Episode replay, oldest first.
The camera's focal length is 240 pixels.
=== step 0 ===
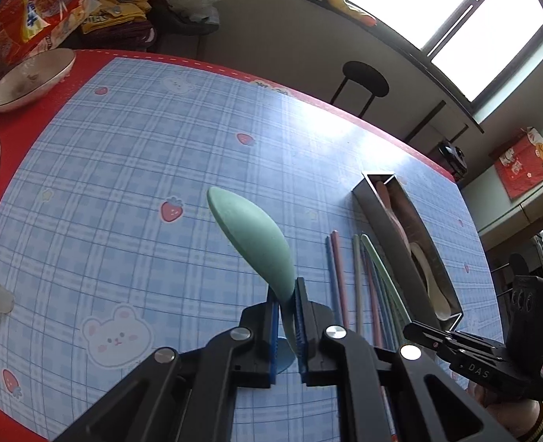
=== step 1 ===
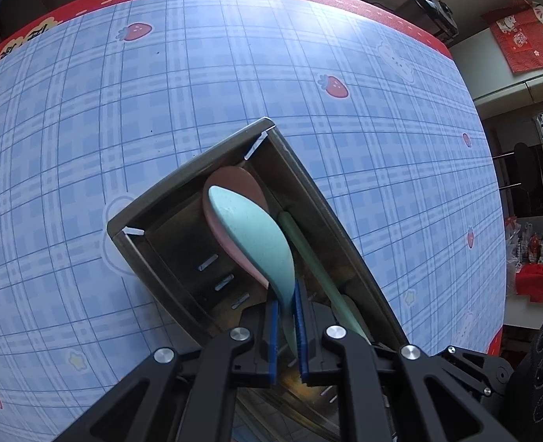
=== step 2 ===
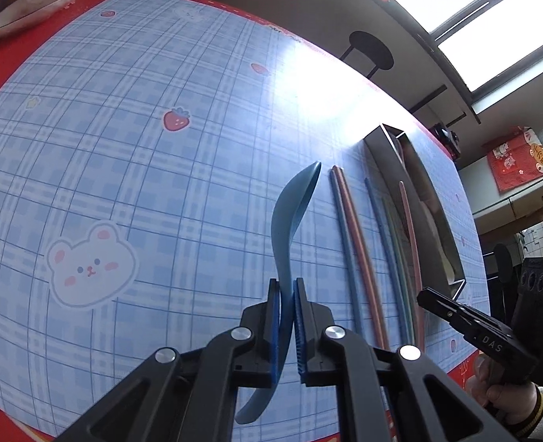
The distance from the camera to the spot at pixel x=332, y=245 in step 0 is 0.302 m.
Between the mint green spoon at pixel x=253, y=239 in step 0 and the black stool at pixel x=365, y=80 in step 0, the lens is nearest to the mint green spoon.
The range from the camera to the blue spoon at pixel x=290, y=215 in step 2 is 0.116 m.
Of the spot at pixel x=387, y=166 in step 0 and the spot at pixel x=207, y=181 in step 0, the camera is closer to the spot at pixel x=207, y=181 in step 0.
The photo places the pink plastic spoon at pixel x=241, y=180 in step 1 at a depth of 0.130 m.
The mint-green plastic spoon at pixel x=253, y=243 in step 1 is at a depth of 0.090 m.
